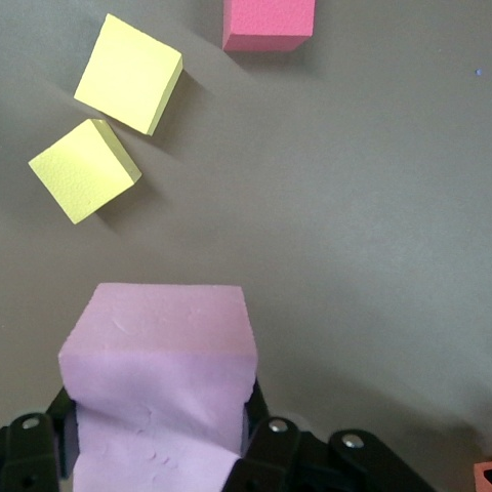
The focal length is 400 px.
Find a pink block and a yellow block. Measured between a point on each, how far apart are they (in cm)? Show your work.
Pink block: pixel (158, 359), depth ≈ 12.2 cm
Yellow block: pixel (132, 71), depth ≈ 29.1 cm
Gap across the image ≈ 16.8 cm
Depth gap = 29.1 - 12.2 = 16.9 cm
Distance = sqrt(gap across the image^2 + depth gap^2) = sqrt(16.8^2 + 16.9^2) = 23.8 cm
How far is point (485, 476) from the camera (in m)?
0.44
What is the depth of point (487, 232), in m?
0.39
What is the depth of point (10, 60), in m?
0.34
